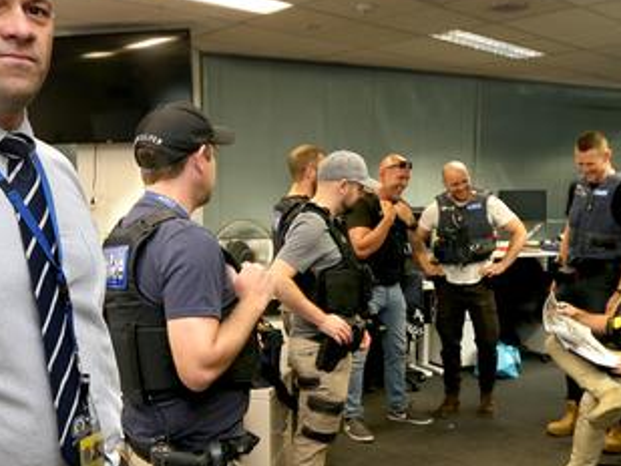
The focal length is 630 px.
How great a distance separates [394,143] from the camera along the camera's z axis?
21.1 ft

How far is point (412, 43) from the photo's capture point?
512 centimetres

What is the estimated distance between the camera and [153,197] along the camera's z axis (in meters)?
1.54

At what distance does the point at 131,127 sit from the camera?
197 inches

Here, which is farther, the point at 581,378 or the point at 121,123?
the point at 121,123

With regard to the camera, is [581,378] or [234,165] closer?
[581,378]

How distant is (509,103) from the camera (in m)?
7.03

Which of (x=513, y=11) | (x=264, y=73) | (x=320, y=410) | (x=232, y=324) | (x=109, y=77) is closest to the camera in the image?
(x=232, y=324)

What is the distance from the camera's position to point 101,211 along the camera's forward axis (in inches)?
217

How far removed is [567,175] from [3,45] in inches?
296

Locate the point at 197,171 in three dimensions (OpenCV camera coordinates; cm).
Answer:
(-26, -15, 158)

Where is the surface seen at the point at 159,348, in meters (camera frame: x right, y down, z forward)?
(-0.32, 0.25, 1.41)

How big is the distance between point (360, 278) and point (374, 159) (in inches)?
158

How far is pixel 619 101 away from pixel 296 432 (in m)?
7.08

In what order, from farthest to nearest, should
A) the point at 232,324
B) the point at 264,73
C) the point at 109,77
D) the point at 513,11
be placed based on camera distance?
the point at 264,73 > the point at 109,77 > the point at 513,11 > the point at 232,324

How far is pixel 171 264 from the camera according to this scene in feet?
4.56

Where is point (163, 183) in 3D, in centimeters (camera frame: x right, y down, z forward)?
(-34, -12, 156)

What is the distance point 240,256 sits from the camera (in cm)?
395

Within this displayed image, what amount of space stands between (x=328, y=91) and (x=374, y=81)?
0.54 meters

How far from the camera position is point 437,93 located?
21.6 feet

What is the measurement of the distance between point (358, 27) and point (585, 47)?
2023 millimetres

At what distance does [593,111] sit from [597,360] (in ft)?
19.7

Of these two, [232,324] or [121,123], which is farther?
[121,123]
